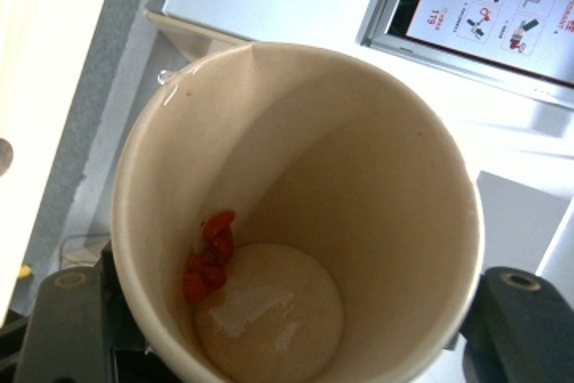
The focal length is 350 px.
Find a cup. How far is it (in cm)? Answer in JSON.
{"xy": [283, 134], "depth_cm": 12.5}
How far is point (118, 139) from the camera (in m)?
1.673
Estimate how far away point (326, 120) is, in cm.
11.3
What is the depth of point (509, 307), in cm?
6.0
